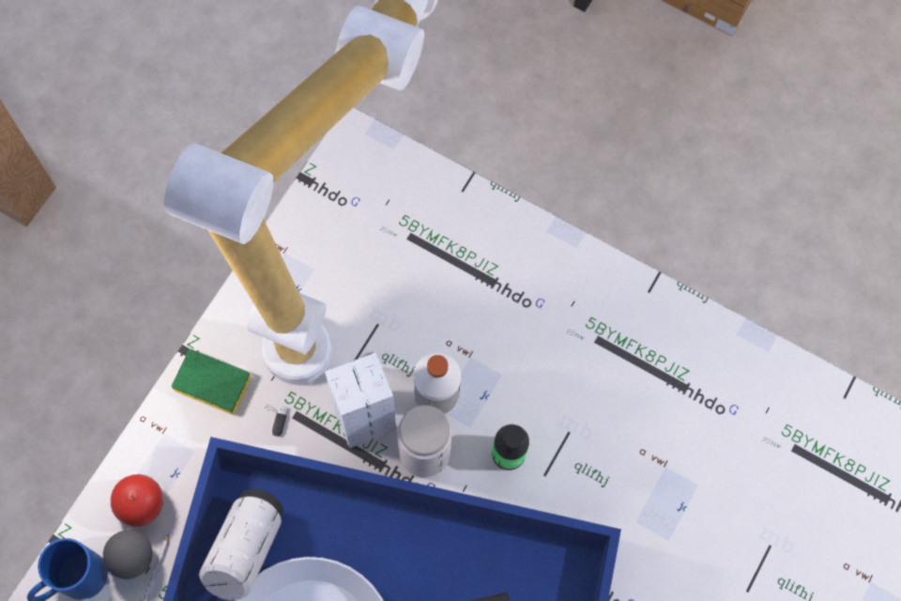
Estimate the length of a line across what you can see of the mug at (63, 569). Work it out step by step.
Real size ≈ 9.5 cm
Edge pixels: (38, 569), (106, 569)
Size in the image = 106 - 38 = 68 px
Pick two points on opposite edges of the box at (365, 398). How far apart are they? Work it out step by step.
Real size ≈ 7.9 cm
Edge pixels: (335, 410), (389, 390)
Size in the image = sqrt((389 - 335)^2 + (410 - 390)^2) = 58 px
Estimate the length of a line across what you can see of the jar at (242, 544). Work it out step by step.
Real size ≈ 7.3 cm
Edge pixels: (218, 533), (266, 555)
Size in the image = sqrt((266 - 218)^2 + (555 - 533)^2) = 53 px
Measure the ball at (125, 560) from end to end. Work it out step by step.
Real size ≈ 6.8 cm
Edge pixels: (119, 578), (135, 531)
Size in the image = sqrt((135 - 119)^2 + (578 - 531)^2) = 50 px
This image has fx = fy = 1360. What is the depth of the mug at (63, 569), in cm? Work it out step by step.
Depth = focal length * real size / size in the image = 1360 * 9.5 / 68 = 190.0 cm
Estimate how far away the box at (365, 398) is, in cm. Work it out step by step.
Depth = focal length * real size / size in the image = 1360 * 7.9 / 58 = 185.2 cm
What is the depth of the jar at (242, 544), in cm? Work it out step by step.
Depth = focal length * real size / size in the image = 1360 * 7.3 / 53 = 187.3 cm
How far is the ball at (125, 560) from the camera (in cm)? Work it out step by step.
Depth = focal length * real size / size in the image = 1360 * 6.8 / 50 = 185.0 cm
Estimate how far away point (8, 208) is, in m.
3.039
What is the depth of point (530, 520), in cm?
193.2
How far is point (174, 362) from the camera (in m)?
2.057
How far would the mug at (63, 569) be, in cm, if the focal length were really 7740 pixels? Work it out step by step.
Depth = focal length * real size / size in the image = 7740 * 9.5 / 68 = 1081.3 cm
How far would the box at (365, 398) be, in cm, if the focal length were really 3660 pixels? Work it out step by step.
Depth = focal length * real size / size in the image = 3660 * 7.9 / 58 = 498.5 cm
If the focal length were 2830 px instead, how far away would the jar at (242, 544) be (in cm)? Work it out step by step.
Depth = focal length * real size / size in the image = 2830 * 7.3 / 53 = 389.8 cm
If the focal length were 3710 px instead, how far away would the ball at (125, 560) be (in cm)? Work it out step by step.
Depth = focal length * real size / size in the image = 3710 * 6.8 / 50 = 504.6 cm
